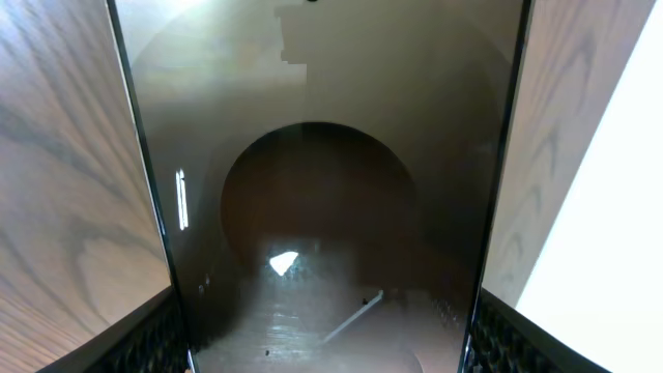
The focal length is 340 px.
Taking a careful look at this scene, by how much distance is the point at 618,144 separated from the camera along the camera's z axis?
0.452 metres

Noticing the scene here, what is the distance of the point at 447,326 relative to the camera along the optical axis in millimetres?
92

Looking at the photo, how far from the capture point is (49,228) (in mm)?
209

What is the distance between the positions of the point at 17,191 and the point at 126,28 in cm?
18.7

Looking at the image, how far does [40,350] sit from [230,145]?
309 mm

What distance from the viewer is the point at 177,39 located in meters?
0.067

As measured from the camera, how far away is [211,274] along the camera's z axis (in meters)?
0.088

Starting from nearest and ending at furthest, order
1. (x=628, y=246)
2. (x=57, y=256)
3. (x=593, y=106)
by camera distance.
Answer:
(x=57, y=256)
(x=593, y=106)
(x=628, y=246)

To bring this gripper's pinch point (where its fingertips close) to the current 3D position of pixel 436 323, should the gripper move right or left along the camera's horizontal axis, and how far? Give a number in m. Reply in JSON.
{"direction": "right", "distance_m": 0.029}

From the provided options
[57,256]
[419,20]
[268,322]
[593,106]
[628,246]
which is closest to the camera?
[419,20]

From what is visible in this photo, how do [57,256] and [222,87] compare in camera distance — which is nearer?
[222,87]

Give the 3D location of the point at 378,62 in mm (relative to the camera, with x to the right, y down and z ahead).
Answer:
(9, -25, 68)

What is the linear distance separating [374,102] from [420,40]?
15 millimetres

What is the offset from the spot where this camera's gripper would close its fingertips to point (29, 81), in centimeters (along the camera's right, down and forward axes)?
(-14.8, -8.5, 6.8)

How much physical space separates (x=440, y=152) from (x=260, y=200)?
4.3 cm

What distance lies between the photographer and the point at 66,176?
0.195 meters

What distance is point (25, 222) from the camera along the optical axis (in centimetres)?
20.0

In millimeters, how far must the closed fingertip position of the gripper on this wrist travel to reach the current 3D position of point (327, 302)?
6

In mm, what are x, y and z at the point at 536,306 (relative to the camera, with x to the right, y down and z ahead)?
(455, 269, 752)

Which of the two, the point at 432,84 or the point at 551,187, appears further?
the point at 551,187

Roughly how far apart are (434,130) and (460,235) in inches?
1.11

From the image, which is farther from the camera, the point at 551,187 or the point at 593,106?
the point at 551,187

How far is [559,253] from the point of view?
2.054 feet

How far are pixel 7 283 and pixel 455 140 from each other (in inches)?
11.38

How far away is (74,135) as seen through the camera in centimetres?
18.5

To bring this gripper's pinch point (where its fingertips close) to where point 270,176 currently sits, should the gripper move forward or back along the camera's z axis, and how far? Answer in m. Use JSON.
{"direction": "back", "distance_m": 0.017}

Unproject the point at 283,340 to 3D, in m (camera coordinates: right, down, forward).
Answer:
(-0.014, 0.043, 0.094)
